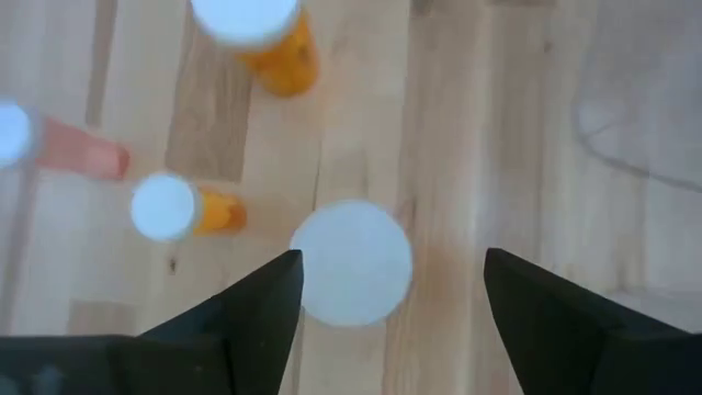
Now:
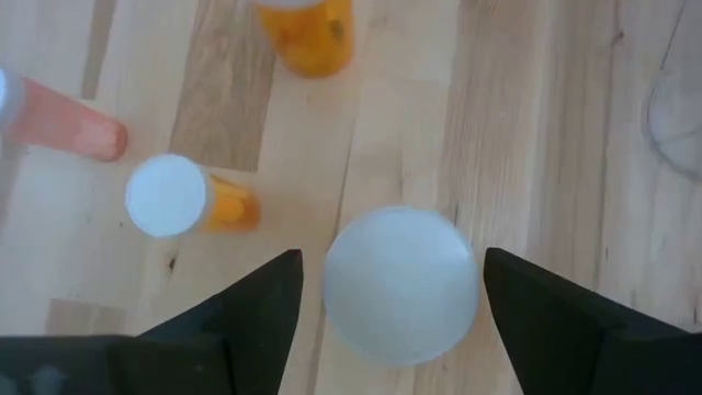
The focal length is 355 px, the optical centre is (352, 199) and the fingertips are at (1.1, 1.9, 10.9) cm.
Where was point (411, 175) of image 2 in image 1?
[375, 175]
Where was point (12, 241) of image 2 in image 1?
[35, 253]
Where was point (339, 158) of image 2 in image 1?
[311, 167]
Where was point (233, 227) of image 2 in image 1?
[222, 231]
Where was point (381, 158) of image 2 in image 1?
[348, 163]
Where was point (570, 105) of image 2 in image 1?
[509, 107]
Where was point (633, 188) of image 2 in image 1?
[565, 177]
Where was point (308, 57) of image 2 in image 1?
[280, 81]
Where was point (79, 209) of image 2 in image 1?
[91, 222]
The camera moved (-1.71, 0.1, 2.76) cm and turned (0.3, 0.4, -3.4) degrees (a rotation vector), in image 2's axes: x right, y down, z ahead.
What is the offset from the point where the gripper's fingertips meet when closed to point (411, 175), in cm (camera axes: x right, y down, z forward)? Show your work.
Same point in image 1: (375, 175)
Lens distortion: small
Corrected for the turn = (375, 175) rotated by (-0.3, -0.4, 3.4) degrees = (374, 178)
Shift in x = 374 - 411 = -37 px
Pixels from centre = 374 - 352 = 22 px
Depth = (focal length × move right - pixels from centre × move ahead) / shift = (355 × (-1.71) - 22 × 2.76) / (-37) = (-607.05 - 60.72) / (-37) = -667.77 / (-37) = 18.0 cm
Right of the camera = (x - centre x) × depth / focal length = (411 - 352) × 18.0 / 355 = 3.0 cm
Down from the camera = (y - centre y) × depth / focal length = (175 - 199) × 18.0 / 355 = -1.2 cm
From the fingertips = (right, down, depth) - fingertips = (3.0, -1.2, 18.0) - (1.1, 1.9, 10.9) = (1.9, -3.1, 7.1) cm
Is that point where the fingertips would close? no
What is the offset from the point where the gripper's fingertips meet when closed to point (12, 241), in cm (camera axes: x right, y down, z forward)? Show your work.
Same point in image 1: (35, 253)
Lens distortion: small
Corrected for the turn = (35, 253) rotated by (-0.3, -0.4, 3.4) degrees = (28, 236)
Shift in x = 28 - 12 = 16 px
Pixels from centre = 28 - 352 = -324 px
Depth = (focal length × move right - pixels from centre × move ahead) / shift = (355 × (-1.71) - (-324) × 2.76) / 16 = (-607.05 - (-894.24)) / 16 = 287.19 / 16 = 17.9 cm
Right of the camera ≈ -17.4 cm
Down from the camera ≈ 2.2 cm
From the fingertips = (right, down, depth) - fingertips = (-17.4, 2.2, 17.9) - (1.1, 1.9, 10.9) = (-18.5, 0.3, 7.0) cm
Is that point where the fingertips would close? no
